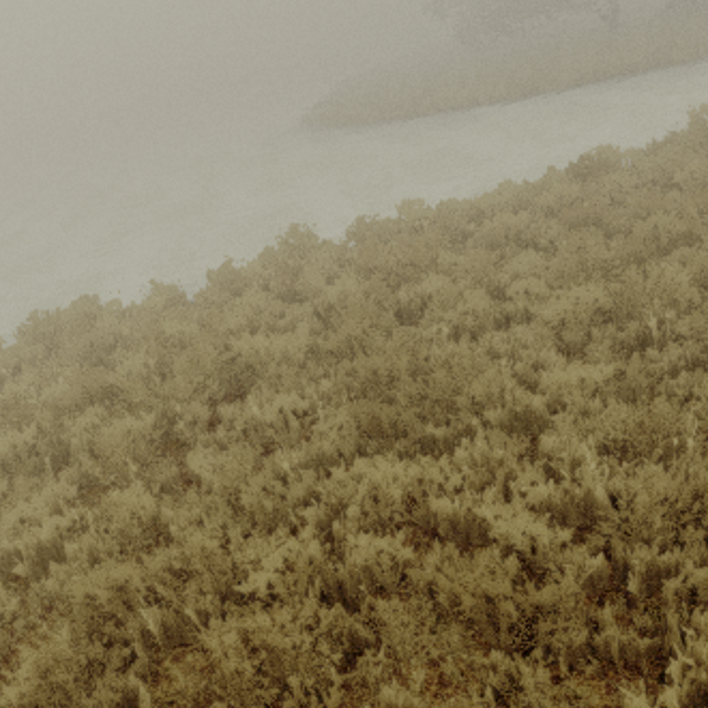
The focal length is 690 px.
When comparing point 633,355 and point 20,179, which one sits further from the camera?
point 20,179

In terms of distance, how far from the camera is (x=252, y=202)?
20.0 meters

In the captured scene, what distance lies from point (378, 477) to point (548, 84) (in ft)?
77.9

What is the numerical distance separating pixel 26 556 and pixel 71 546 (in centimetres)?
47

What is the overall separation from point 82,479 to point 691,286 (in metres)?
6.39

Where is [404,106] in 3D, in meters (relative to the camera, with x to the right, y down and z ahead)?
(1.82, -9.74, 28.07)

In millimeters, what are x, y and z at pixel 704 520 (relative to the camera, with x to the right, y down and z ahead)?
(2103, 1023, 4380)

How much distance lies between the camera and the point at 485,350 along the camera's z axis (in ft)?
23.5

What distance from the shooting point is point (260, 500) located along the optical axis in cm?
518

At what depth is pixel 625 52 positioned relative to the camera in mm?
26321

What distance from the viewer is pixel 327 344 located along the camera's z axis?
736 cm

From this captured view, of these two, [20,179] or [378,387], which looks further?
[20,179]

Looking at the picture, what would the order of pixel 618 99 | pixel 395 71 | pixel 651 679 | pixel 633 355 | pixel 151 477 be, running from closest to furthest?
pixel 651 679 < pixel 151 477 < pixel 633 355 < pixel 618 99 < pixel 395 71

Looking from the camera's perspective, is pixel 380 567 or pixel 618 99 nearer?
pixel 380 567

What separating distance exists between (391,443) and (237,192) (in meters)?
17.7

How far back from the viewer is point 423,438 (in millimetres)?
6039

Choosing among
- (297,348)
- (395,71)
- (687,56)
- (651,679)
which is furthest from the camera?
(395,71)

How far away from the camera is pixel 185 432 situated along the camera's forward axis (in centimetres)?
673

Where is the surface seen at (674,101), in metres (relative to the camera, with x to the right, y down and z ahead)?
(8.36, -6.63, 19.61)

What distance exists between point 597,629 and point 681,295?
416 centimetres

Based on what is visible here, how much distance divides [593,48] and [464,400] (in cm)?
3062

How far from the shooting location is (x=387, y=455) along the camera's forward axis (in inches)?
213
